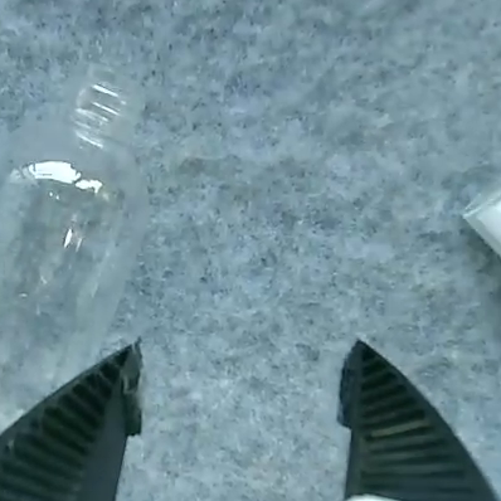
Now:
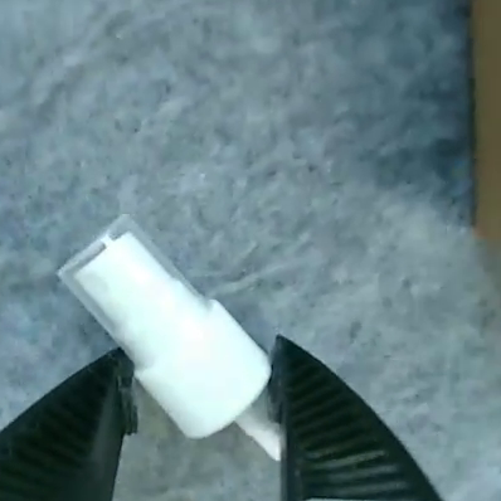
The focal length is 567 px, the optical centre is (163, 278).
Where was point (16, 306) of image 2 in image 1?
[341, 156]
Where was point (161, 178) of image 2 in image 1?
[493, 68]
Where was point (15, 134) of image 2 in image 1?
[383, 15]
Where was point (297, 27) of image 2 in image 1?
out of view
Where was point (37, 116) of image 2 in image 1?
[404, 4]
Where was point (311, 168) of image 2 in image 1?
out of view
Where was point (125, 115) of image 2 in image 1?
[475, 14]
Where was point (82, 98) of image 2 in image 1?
out of view
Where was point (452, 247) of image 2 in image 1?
out of view
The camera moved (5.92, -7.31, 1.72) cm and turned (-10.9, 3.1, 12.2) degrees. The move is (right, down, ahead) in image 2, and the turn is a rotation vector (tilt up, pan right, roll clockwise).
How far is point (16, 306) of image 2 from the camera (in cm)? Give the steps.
Match in image 1: (341, 156)
Lens distortion: small
With the camera's turn undone = (341, 156) rotated by (10.9, -3.1, -12.2) degrees = (276, 6)
Disparity in y = 6 − 306 = -300 px
Pixels from centre = 6 − 278 = -272 px
Depth = (focal length × move down − pixels from centre × move ahead) ÷ disparity = (567 × (-7.31) − (-272) × 1.72) ÷ (-300) = (-4144.77 − (-467.84)) ÷ (-300) = -3676.93 ÷ (-300) = 12.3 cm
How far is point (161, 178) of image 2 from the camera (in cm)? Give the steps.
Match in image 1: (493, 68)
Lens distortion: small
With the camera's turn undone = (493, 68) rotated by (10.9, -3.1, -12.2) degrees = (419, -127)
Disparity in y = -127 − 178 = -305 px
Pixels from centre = -127 − 278 = -405 px
Depth = (focal length × move down − pixels from centre × move ahead) ÷ disparity = (567 × (-7.31) − (-405) × 1.72) ÷ (-305) = (-4144.77 − (-696.6)) ÷ (-305) = -3448.17 ÷ (-305) = 11.3 cm
